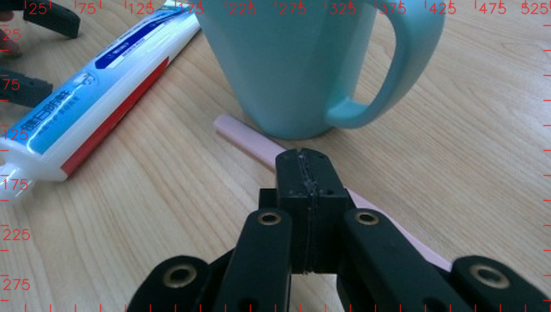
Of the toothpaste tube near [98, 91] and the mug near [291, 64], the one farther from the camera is the toothpaste tube.
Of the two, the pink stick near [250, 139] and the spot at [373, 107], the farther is the pink stick near [250, 139].
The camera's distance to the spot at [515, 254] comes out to 118 millimetres.
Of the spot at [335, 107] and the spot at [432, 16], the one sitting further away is the spot at [335, 107].
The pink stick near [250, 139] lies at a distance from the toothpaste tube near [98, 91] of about 101 millimetres.
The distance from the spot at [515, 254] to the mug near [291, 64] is 123 millimetres.
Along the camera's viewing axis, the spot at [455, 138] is 153 millimetres out.
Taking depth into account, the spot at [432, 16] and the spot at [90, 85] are 185 millimetres apart.
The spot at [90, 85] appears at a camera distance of 174 millimetres.
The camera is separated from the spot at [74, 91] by 170 millimetres.
